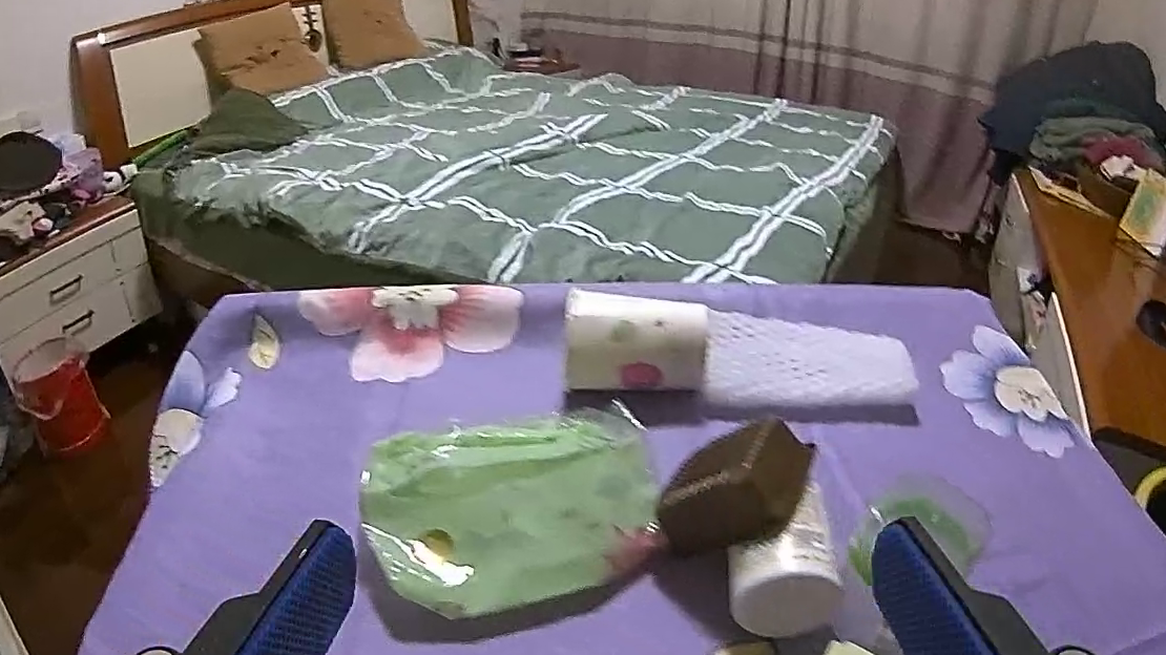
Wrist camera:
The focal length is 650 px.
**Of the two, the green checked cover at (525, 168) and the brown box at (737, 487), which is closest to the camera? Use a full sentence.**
Between the green checked cover at (525, 168) and the brown box at (737, 487), the lens is nearest to the brown box.

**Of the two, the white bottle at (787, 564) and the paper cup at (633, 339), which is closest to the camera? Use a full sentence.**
Between the white bottle at (787, 564) and the paper cup at (633, 339), the lens is nearest to the white bottle.

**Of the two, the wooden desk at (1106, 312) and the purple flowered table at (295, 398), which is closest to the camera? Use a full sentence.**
Between the wooden desk at (1106, 312) and the purple flowered table at (295, 398), the lens is nearest to the purple flowered table.

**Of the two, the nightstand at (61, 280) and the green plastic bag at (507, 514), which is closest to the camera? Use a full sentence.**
Between the nightstand at (61, 280) and the green plastic bag at (507, 514), the lens is nearest to the green plastic bag.

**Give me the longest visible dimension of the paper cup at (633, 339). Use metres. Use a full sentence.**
Physically, the paper cup at (633, 339) is about 0.085 metres in length.

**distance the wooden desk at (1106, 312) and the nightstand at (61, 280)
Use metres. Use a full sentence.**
The straight-line distance between the wooden desk at (1106, 312) and the nightstand at (61, 280) is 2.485 metres.

